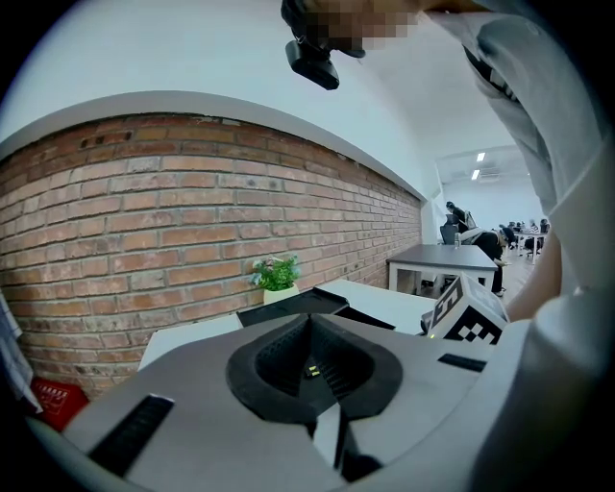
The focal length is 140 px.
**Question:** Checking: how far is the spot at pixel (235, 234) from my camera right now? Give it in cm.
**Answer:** about 46.2 cm

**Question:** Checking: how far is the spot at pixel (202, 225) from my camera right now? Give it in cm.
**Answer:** about 39.7 cm

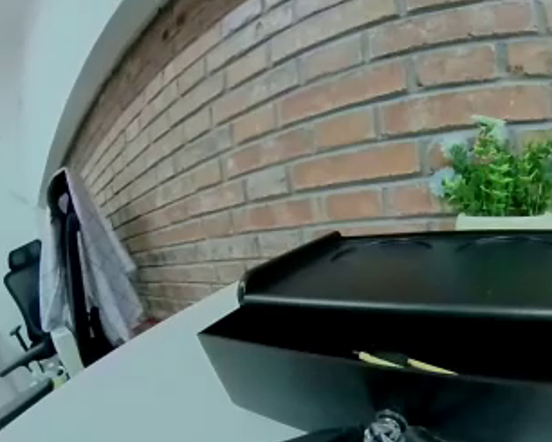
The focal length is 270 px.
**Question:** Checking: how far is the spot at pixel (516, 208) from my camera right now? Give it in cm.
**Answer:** about 21.8 cm

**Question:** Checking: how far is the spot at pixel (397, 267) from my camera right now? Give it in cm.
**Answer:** about 15.9 cm

